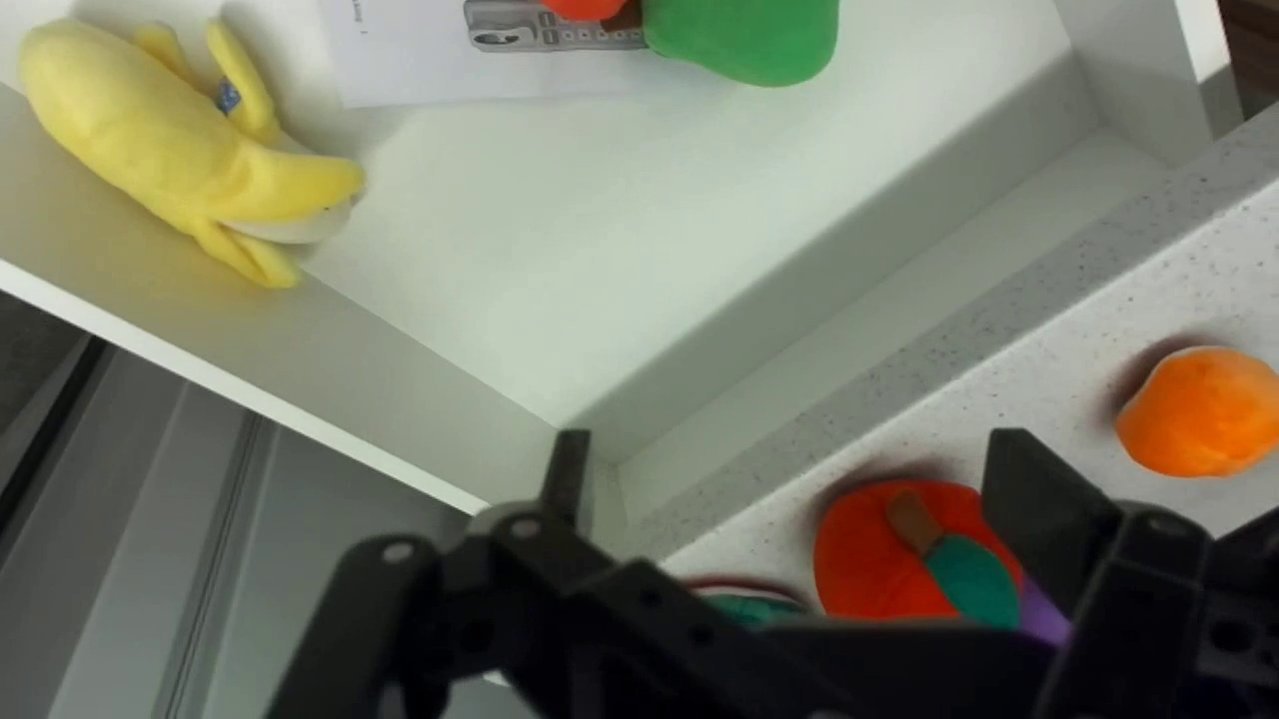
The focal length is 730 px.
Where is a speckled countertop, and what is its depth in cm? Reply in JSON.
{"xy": [1069, 341], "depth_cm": 28.1}
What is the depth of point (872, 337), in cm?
41.9
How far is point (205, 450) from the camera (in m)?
0.43
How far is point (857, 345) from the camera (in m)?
0.42
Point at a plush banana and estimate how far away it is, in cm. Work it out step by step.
Location: (131, 131)
Edge pixels: (131, 197), (246, 51)
Size in pixels = sqrt((246 - 131)**2 + (197 - 51)**2) = 186 px
Actual size ~ 7.7 cm
Depth = focal length * actual size / size in pixels = 730 * 7.7 / 186 = 30.2 cm
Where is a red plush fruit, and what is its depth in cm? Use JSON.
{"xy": [864, 550], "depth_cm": 28.6}
